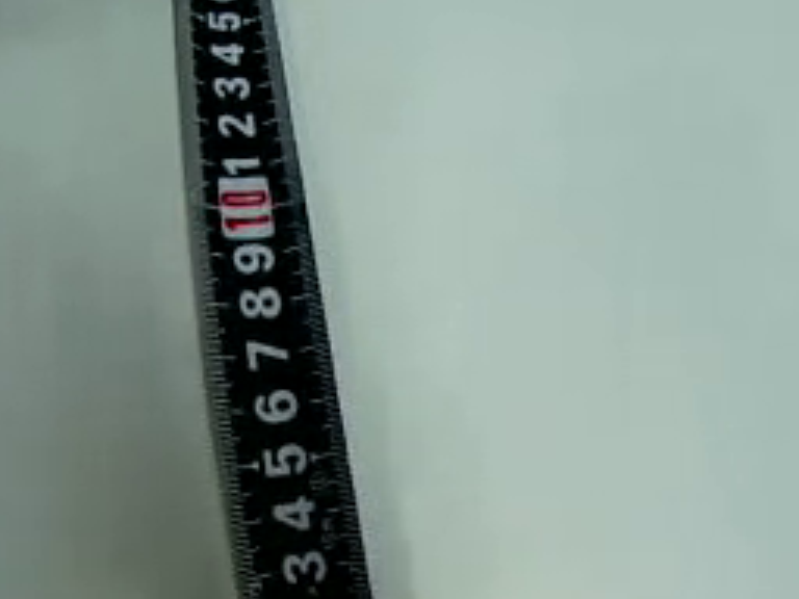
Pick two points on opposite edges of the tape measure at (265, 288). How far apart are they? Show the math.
Real span: about 2.2 cm
Endpoints: (201, 300), (315, 280)
Span in pixels = sqrt((315 - 201)^2 + (300 - 280)^2) = 116 px
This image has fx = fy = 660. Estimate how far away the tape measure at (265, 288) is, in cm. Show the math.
Depth = focal length * real span / span in pixels = 660 * 2.2 / 116 = 12.5 cm
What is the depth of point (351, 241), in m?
0.138
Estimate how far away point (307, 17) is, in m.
0.146
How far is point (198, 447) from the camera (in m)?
0.134
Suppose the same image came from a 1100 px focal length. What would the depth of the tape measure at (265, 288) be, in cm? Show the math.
Depth = focal length * real span / span in pixels = 1100 * 2.2 / 116 = 20.9 cm
